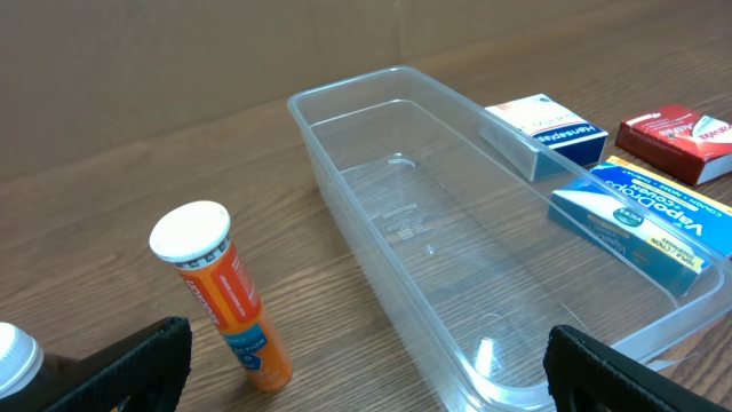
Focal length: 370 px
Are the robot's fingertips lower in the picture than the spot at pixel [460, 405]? No
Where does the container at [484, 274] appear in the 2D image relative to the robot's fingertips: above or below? Above
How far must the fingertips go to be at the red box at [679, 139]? 400mm
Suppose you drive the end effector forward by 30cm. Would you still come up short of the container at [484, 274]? No
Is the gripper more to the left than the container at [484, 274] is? Yes
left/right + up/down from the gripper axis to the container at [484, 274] 91mm to the right and 102mm down
